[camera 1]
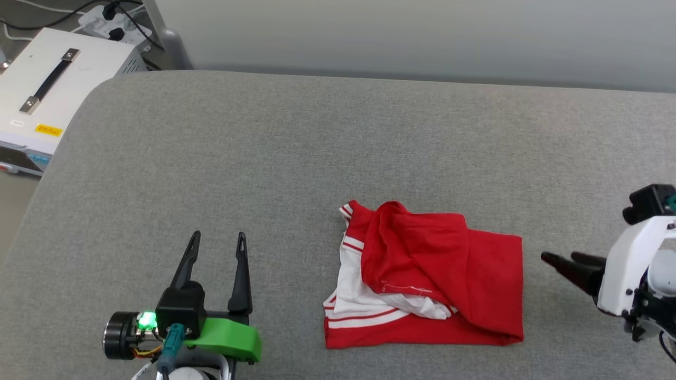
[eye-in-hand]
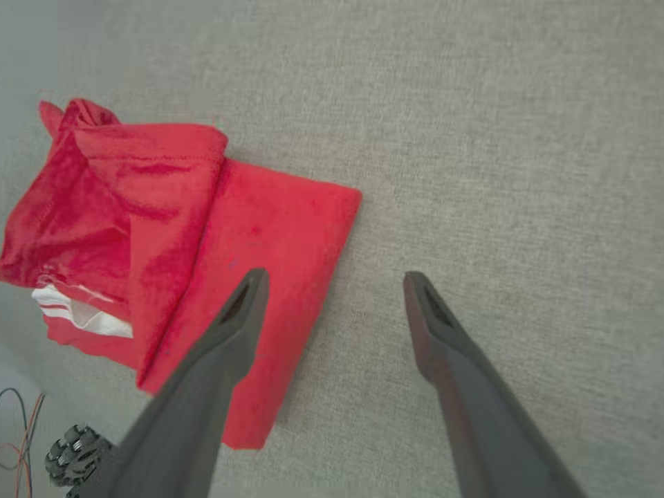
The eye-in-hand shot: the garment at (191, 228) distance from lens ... 17.8 cm.
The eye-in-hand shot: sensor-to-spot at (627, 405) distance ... 13.3 cm.
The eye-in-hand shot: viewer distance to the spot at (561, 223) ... 14.7 cm.
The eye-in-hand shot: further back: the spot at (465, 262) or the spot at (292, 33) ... The spot at (292, 33).
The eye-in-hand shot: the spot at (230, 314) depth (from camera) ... 8.8 cm.
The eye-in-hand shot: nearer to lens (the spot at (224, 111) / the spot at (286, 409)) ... The spot at (286, 409).
